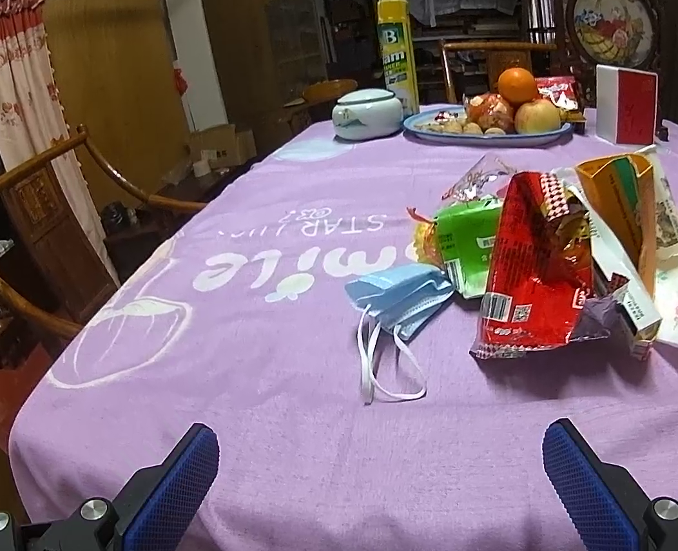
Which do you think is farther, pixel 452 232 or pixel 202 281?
pixel 202 281

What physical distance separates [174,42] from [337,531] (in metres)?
2.874

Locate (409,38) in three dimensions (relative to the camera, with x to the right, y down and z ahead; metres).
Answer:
(0.127, -0.481, 0.690)

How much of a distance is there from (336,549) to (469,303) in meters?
0.178

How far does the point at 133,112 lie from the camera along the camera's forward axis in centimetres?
192.6

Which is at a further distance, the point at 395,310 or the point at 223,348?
the point at 223,348

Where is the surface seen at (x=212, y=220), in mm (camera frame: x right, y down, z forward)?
(-158, -71, 477)

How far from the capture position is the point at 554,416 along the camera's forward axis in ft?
0.530

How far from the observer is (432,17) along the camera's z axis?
4241mm

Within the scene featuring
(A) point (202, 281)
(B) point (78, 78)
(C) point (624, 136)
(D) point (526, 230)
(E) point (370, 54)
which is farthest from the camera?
(E) point (370, 54)

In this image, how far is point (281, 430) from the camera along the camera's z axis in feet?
0.626

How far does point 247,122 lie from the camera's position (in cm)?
241.4

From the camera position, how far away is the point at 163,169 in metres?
2.225

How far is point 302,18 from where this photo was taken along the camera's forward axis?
109.23 inches

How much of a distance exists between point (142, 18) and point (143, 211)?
1268 millimetres

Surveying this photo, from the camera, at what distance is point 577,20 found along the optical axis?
54.1 centimetres

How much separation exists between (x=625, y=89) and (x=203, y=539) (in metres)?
0.774

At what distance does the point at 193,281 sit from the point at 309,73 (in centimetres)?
307.6

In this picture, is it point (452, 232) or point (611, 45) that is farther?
point (611, 45)

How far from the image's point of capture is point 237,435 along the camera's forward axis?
19.2 cm

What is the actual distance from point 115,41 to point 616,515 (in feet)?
8.263

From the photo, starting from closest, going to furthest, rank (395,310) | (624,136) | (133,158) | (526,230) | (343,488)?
1. (343,488)
2. (526,230)
3. (395,310)
4. (624,136)
5. (133,158)

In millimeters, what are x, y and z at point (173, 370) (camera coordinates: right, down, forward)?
(-115, 62, 251)
